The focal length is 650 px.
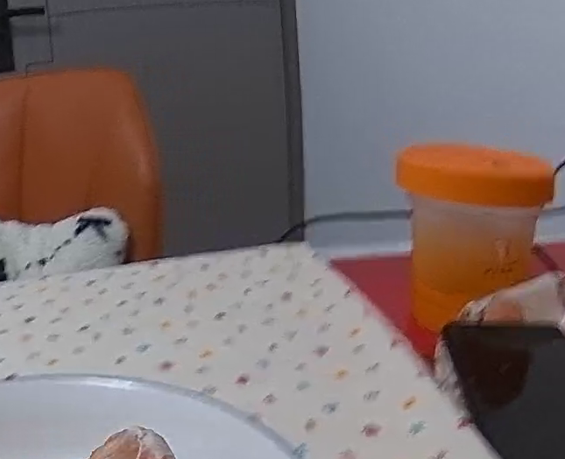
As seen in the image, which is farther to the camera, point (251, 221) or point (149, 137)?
point (251, 221)

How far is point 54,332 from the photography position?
0.396m

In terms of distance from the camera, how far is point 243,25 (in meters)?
1.725

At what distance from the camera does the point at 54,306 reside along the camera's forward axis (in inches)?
17.25

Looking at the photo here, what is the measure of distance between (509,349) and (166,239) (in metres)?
1.528

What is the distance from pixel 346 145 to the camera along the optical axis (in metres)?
1.591

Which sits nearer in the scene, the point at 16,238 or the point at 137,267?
the point at 137,267

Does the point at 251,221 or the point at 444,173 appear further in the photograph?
the point at 251,221

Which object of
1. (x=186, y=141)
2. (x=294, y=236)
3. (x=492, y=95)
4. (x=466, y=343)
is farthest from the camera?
(x=294, y=236)

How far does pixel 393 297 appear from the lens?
458 millimetres

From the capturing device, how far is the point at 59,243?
787mm

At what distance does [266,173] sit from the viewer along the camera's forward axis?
1849 mm

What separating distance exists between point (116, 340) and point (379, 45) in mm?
1138

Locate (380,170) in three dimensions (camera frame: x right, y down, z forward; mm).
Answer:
(219, -134, 1441)

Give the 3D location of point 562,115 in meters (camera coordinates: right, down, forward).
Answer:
(0.414, -0.179, 0.892)

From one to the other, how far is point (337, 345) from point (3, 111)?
74.3cm

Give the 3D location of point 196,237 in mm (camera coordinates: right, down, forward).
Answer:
(-239, 23, 1826)

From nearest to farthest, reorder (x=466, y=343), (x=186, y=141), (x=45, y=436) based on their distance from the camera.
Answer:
(x=45, y=436)
(x=466, y=343)
(x=186, y=141)

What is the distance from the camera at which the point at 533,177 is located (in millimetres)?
365

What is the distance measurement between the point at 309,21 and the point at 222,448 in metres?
1.598

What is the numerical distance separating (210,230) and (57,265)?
1.068 metres

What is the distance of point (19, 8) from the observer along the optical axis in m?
1.510

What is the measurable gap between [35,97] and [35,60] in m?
0.722
